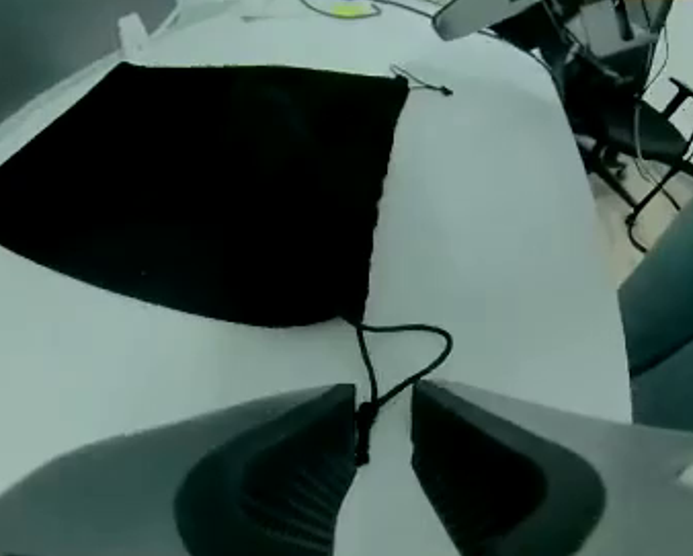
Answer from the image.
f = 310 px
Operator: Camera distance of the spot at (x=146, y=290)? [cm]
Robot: 14.0 cm.
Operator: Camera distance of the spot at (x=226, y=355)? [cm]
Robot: 12.8 cm.
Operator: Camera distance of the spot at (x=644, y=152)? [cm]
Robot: 69.9 cm.
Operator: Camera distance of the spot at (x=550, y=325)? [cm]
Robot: 13.0 cm.
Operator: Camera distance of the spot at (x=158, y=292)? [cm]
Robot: 14.0 cm.
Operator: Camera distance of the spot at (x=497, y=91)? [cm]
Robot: 25.4 cm.
